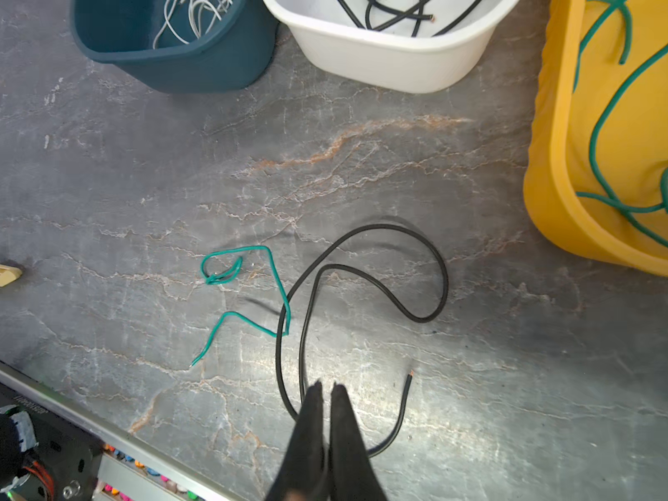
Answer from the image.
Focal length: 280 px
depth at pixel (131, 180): 27.0 centimeters.
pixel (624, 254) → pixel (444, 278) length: 9.0 centimeters.
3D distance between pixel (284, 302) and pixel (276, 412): 7.9 centimeters.
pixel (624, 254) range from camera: 12.2 centimeters.
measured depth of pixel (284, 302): 22.4 centimeters.
